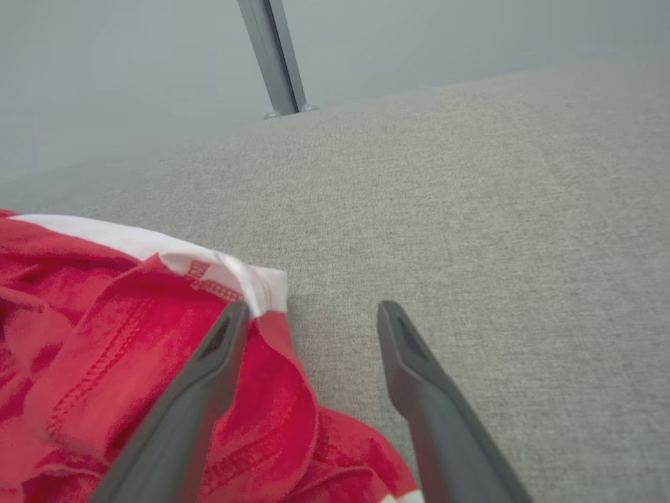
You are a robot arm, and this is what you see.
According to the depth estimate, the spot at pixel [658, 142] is 212 millimetres from the camera.
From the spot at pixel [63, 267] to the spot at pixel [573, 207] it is 256 millimetres.
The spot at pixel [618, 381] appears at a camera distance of 124 millimetres.
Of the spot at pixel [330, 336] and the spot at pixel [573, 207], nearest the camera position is the spot at pixel [330, 336].
